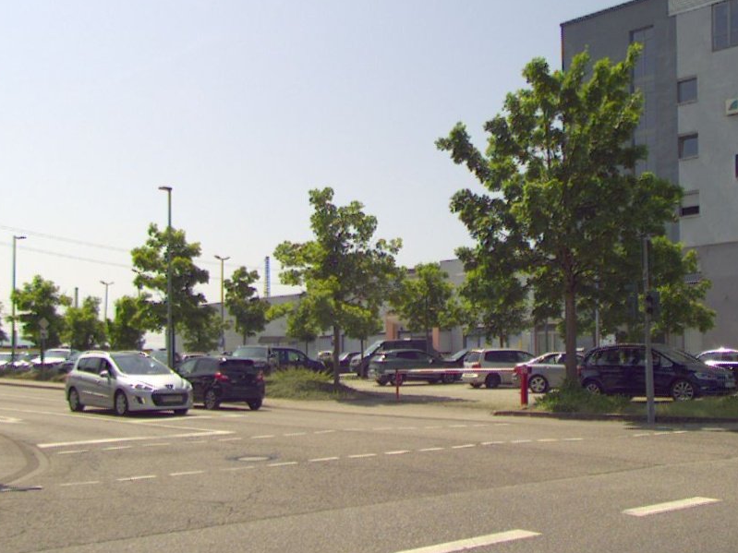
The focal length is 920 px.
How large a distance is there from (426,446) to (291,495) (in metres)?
4.96

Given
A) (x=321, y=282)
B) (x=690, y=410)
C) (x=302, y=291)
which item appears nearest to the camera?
(x=690, y=410)

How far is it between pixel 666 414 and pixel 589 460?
8.95 metres

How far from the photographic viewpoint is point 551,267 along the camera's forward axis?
25.5m

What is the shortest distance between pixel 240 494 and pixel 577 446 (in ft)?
21.9

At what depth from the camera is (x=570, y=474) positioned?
1088cm

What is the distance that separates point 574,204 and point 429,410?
6.30 metres

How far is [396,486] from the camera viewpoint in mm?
9933

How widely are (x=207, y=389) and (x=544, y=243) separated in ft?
31.9

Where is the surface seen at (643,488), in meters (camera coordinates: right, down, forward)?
(2.96, 2.21, 9.80)

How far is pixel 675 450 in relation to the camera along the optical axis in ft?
46.0

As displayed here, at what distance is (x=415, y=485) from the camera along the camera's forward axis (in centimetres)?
1016

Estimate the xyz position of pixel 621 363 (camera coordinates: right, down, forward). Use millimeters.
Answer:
(6745, 2252, 24469)

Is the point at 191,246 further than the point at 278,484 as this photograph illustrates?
Yes

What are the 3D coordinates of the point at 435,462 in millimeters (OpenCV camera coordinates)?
(882, 2373, 12007)

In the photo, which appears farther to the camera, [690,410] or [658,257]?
[658,257]

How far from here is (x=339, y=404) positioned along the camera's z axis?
2632cm

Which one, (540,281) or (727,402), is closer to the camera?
(727,402)

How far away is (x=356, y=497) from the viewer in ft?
30.2

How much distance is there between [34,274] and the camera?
4700 cm

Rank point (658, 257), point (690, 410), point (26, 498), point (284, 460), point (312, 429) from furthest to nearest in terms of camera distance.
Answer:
1. point (658, 257)
2. point (690, 410)
3. point (312, 429)
4. point (284, 460)
5. point (26, 498)

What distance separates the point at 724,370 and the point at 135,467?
16391mm

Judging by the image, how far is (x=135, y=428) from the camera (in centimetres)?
1791
